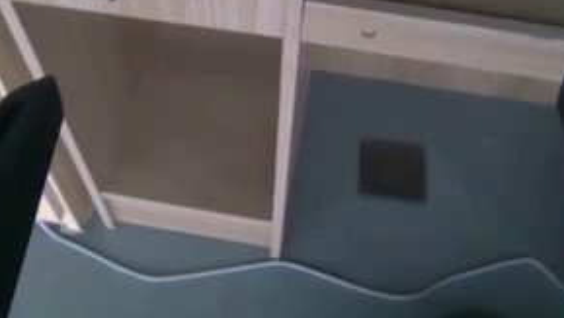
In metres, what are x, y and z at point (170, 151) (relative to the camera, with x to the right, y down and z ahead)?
(-0.160, -0.011, 0.907)

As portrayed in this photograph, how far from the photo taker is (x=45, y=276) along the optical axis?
36.76 inches

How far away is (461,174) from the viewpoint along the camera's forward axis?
104.9cm

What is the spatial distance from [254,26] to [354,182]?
1.850ft

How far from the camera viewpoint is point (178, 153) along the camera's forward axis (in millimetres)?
906

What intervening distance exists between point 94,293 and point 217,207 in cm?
23.0

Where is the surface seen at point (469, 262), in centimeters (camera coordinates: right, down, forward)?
(27.6, 15.2, 97.9)

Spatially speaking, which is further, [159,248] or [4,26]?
[159,248]

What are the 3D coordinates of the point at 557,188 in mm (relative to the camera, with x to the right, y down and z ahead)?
(437, 45, 1052)

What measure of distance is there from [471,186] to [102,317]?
598 millimetres

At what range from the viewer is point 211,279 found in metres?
0.94

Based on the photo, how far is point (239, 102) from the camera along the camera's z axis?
95.2 centimetres

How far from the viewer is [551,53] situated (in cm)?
48.8

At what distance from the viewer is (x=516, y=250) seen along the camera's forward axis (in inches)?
39.25

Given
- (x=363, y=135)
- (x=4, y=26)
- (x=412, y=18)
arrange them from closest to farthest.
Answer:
(x=412, y=18), (x=4, y=26), (x=363, y=135)

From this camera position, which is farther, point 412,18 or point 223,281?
point 223,281

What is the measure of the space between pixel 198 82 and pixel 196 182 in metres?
0.17

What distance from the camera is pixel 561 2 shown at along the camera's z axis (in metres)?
0.46

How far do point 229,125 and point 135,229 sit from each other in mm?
218

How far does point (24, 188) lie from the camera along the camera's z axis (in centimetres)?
10.7

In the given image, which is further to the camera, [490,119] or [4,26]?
[490,119]

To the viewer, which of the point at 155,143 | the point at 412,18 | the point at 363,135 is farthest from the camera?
the point at 363,135

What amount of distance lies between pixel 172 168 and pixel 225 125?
0.332 feet
